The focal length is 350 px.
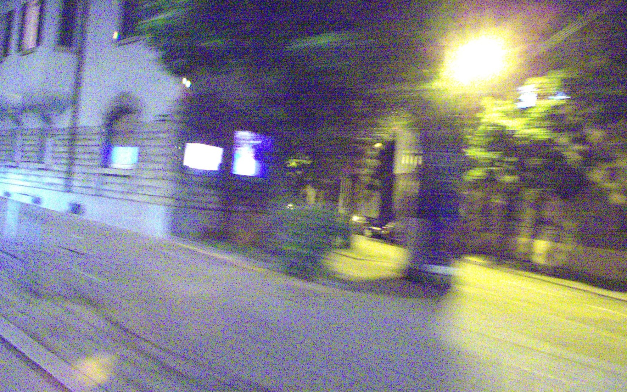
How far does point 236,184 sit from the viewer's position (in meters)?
9.55

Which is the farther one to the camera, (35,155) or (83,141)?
(35,155)

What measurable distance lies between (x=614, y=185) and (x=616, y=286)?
448 cm

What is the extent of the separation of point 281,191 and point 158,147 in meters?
3.80

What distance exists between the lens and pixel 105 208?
379 inches

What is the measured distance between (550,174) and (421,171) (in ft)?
36.2

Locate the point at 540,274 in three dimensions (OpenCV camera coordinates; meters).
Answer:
(9.30, 3.12, 14.46)

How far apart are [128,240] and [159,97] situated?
355 cm

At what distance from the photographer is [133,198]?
9106mm

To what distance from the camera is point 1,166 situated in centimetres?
1350

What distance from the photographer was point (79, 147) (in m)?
10.7

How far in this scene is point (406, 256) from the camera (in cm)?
861

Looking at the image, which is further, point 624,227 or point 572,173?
point 624,227

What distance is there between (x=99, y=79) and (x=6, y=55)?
4.84 meters

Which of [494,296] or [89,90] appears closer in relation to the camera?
[494,296]

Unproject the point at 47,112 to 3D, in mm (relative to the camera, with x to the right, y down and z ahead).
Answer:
(-8749, -2653, 11394)

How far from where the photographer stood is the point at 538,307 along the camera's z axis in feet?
27.0

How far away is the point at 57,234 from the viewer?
7549 mm

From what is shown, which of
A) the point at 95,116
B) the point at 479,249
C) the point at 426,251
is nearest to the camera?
the point at 426,251

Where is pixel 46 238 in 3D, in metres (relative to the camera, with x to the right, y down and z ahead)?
(-5.40, 0.83, 6.99)

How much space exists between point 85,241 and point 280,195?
4.16 m

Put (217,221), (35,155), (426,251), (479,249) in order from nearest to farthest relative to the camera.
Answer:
(426,251) → (217,221) → (35,155) → (479,249)

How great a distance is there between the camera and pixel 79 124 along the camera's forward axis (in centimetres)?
1078
